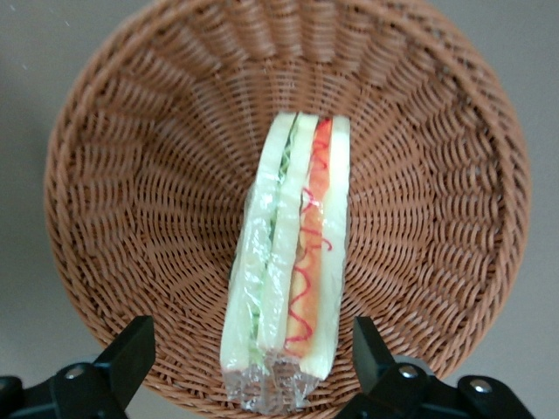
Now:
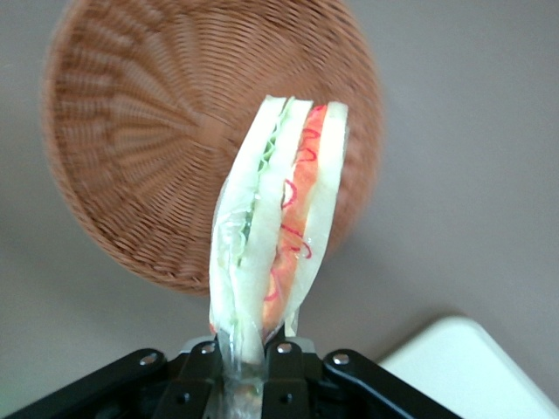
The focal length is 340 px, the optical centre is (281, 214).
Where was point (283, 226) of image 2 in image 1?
moved
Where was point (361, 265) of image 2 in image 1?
hidden
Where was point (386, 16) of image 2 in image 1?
[531, 166]
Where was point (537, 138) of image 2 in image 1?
out of view
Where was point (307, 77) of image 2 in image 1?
[422, 201]
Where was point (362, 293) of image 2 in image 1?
out of view
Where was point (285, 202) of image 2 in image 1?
moved
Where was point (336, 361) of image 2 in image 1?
on the gripper
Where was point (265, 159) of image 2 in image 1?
moved
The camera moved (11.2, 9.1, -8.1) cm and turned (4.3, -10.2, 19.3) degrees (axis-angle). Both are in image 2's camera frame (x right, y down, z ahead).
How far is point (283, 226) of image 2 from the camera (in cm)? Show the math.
In image 1: it moved, so can't triangulate
Estimated depth ≈ 14.4 cm
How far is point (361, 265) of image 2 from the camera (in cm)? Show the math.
In image 1: hidden, so can't triangulate
Estimated depth ≈ 34.3 cm
